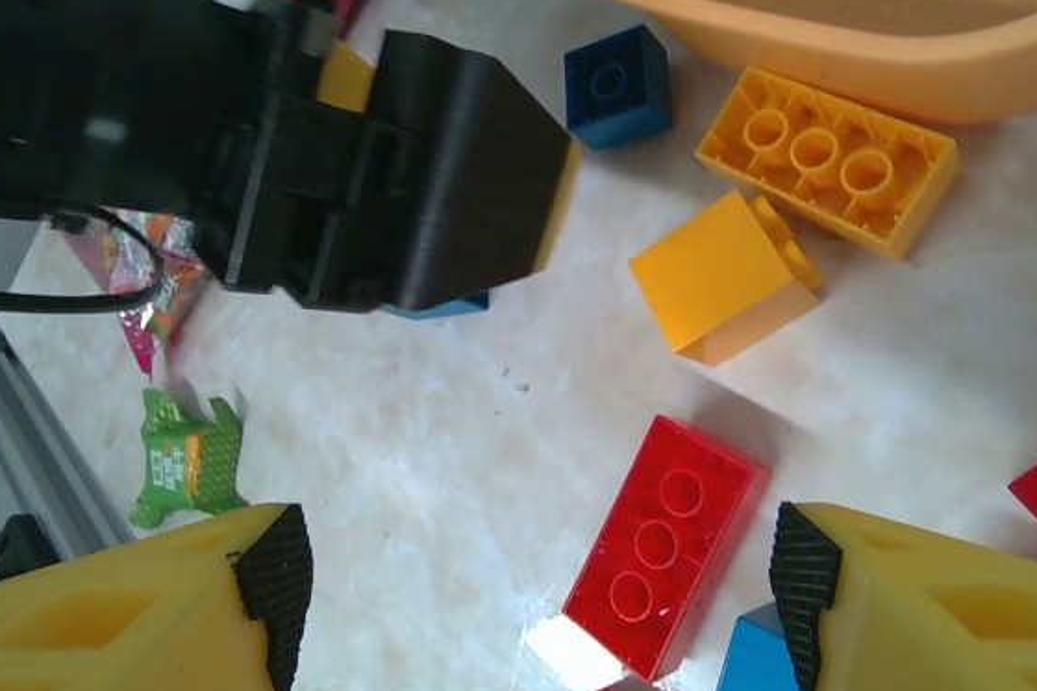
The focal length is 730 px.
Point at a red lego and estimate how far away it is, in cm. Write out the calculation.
Position in the image: (689, 497)
Endpoints: (611, 652), (716, 442)
Apparent size = √((716 − 611)² + (652 − 442)²) = 235 px
Real size ≈ 6.5 cm
Depth = focal length × real size / apparent size = 730 × 6.5 / 235 = 20.2 cm
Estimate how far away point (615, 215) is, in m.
0.26
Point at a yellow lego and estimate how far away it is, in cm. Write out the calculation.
Position in the image: (862, 173)
Endpoints: (727, 102), (936, 207)
Apparent size = √((936 − 727)² + (207 − 102)²) = 234 px
Real size ≈ 6.5 cm
Depth = focal length × real size / apparent size = 730 × 6.5 / 234 = 20.3 cm
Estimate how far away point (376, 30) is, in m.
0.36
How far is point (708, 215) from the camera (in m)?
0.21
